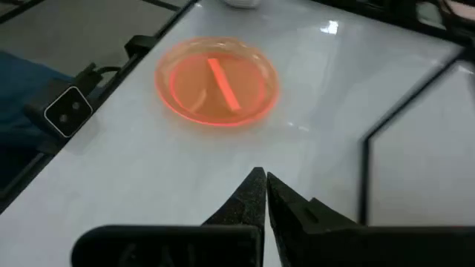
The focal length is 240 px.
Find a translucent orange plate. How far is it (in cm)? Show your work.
Location: (217, 82)
Endpoints: (155, 81), (277, 81)
Size in the image = 277 − 155 = 122 px
Real size ≈ 15.7 cm
Distance = focal length × real size ÷ size in the image = 240 × 15.7 ÷ 122 = 30.9 cm
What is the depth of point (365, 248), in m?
0.036
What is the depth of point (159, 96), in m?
0.295
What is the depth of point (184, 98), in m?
0.291
